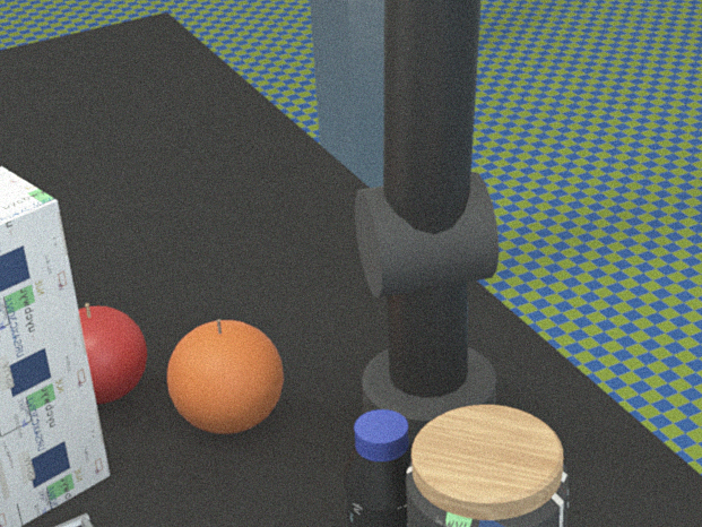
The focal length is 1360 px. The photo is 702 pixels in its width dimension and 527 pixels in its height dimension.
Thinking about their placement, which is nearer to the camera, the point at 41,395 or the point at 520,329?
the point at 41,395

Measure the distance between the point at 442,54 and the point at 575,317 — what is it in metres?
1.724

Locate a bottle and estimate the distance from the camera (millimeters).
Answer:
(379, 500), 758 millimeters

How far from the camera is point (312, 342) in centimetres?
101.0

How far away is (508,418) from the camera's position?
28.30 inches

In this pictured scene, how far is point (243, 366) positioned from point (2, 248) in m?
0.188

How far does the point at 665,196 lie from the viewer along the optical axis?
2761mm

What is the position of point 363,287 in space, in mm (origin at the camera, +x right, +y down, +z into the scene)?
(10, 19, 1069)

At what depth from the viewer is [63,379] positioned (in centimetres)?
83.4

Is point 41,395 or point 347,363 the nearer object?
point 41,395

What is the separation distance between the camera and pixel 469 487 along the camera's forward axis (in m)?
0.674

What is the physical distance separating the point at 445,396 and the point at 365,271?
0.099 meters

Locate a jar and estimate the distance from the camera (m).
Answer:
[486, 515], 0.671 m

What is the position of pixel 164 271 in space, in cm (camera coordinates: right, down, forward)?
(-15.2, 0.7, 110.5)

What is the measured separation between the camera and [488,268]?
0.839 metres

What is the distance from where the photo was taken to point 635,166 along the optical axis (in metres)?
2.874

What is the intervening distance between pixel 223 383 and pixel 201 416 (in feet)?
0.095

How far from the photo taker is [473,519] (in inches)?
26.64
